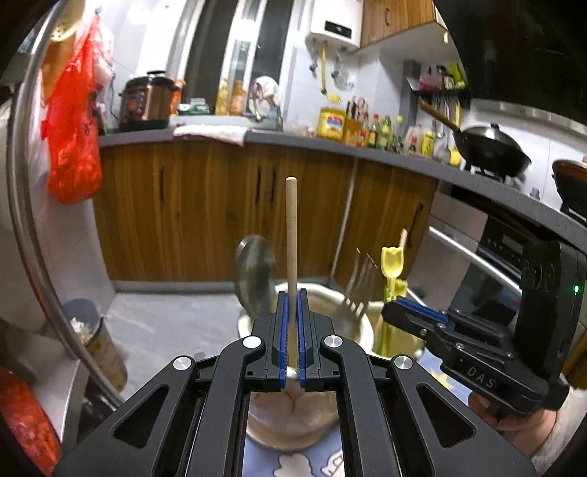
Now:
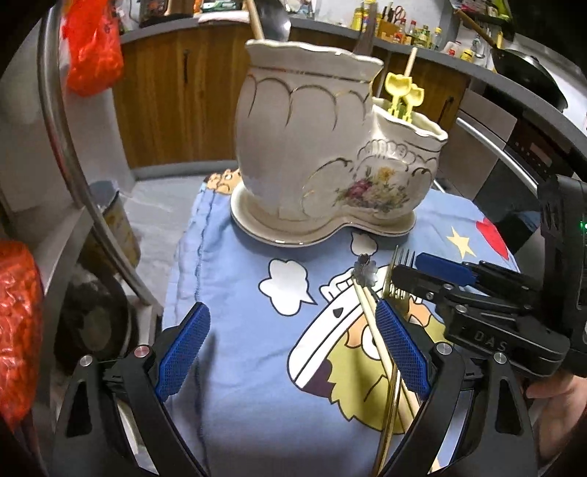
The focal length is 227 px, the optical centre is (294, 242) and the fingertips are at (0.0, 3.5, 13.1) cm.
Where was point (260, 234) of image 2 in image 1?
[268, 443]
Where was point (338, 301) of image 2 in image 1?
[335, 475]
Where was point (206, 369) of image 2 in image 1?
out of view
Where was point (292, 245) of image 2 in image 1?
[294, 448]
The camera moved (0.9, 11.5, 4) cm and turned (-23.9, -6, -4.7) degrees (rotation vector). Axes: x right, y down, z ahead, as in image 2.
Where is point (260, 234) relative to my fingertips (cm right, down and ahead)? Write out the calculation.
In image 1: (268, 443)
Lens distortion: too large to triangulate
Estimated depth ~ 16.8 cm
Right of the camera = (x - centre x) * depth / focal length = (260 - 294) * 16.8 / 227 = -2.5 cm
Down from the camera = (y - centre y) * depth / focal length = (234 - 242) * 16.8 / 227 = -0.6 cm
Offset = (right, down, depth) - fingertips = (-2.5, -0.6, 16.8) - (0.0, 3.5, 13.1) = (-2.5, -4.1, 3.7) cm
Between the fingers? no
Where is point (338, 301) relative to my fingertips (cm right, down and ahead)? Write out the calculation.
In image 1: (335, 475)
Lens distortion: too large to triangulate
Estimated depth ~ 16.4 cm
Right of the camera ~ 3.3 cm
Down from the camera ~ 4.4 cm
Offset = (right, down, depth) - fingertips = (3.3, 4.4, 16.4) - (0.0, 3.5, 13.1) = (3.3, 0.9, 3.3) cm
Between the fingers? no
